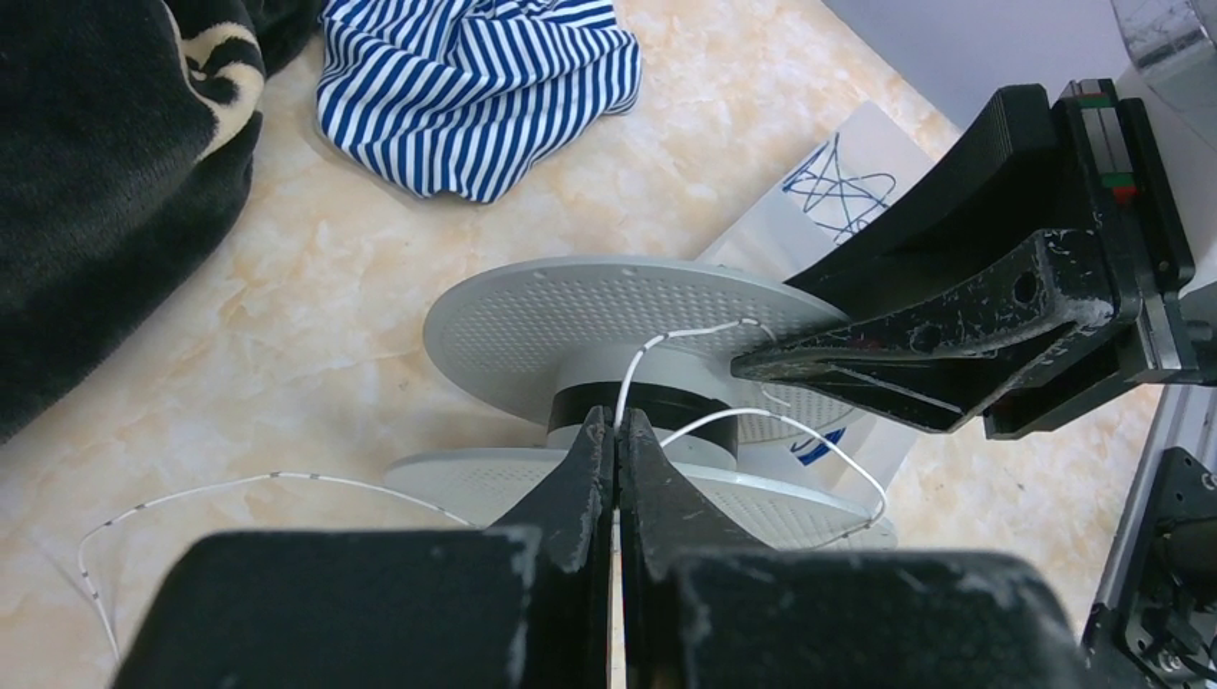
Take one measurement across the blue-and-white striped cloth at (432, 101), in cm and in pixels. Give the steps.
Real span ≈ 21.1 cm
Edges: (317, 101), (635, 101)
Span in the image = 635 − 317 = 318 px
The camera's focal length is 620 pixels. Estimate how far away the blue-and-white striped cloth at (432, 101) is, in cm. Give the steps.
Depth = focal length × real span ÷ span in the image = 620 × 21.1 ÷ 318 = 41.1 cm
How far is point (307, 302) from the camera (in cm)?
34.5
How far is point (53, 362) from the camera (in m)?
0.24
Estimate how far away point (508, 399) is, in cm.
29.1
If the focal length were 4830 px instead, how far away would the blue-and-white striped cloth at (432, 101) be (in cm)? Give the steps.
Depth = focal length × real span ÷ span in the image = 4830 × 21.1 ÷ 318 = 320.5 cm
